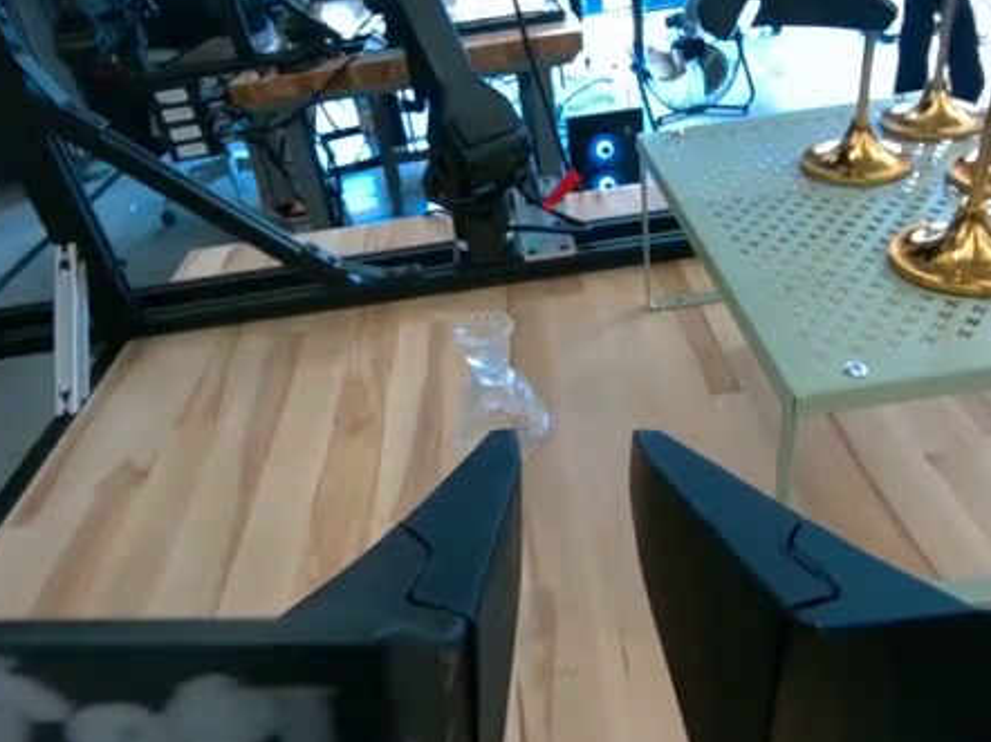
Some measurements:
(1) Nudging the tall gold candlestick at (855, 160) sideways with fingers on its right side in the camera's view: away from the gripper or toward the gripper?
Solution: toward the gripper
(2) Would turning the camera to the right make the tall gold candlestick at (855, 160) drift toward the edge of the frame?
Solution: no
